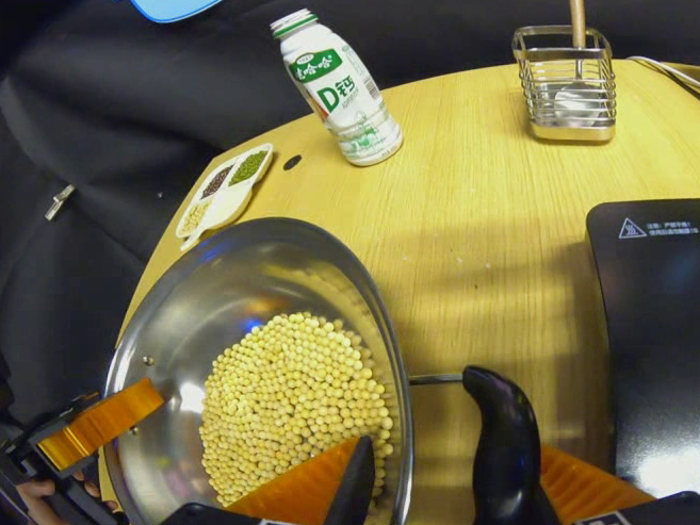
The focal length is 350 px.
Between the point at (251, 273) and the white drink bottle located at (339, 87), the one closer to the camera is the point at (251, 273).
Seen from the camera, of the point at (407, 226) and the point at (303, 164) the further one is the point at (303, 164).
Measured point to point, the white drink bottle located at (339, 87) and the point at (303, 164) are seventeen centimetres apart.
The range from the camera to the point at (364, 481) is ten centimetres.
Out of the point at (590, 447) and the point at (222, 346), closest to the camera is the point at (590, 447).
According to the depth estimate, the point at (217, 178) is fifty-five centimetres from the camera.
